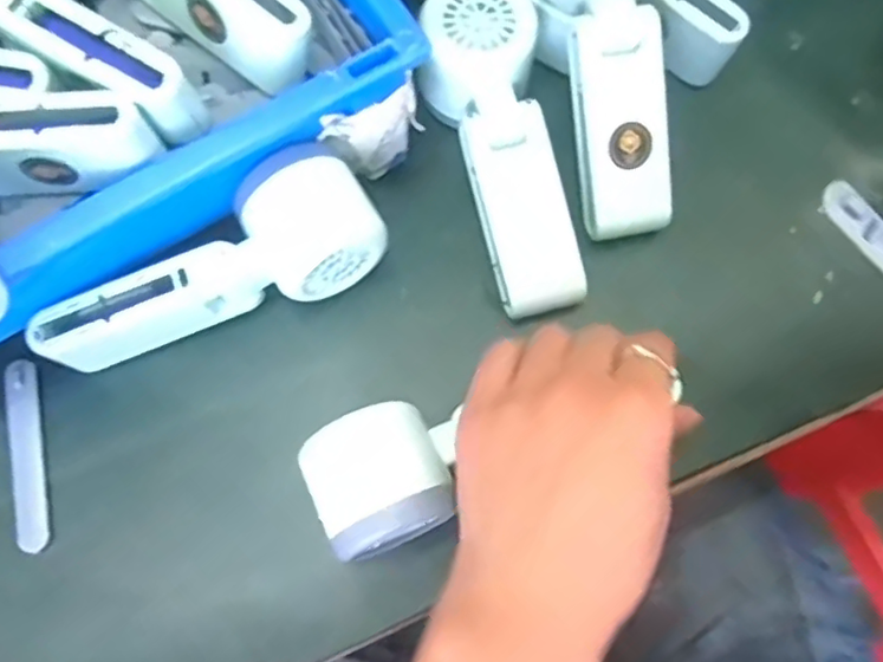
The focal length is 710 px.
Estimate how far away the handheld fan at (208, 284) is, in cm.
34.5
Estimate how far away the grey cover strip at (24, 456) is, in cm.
34.7
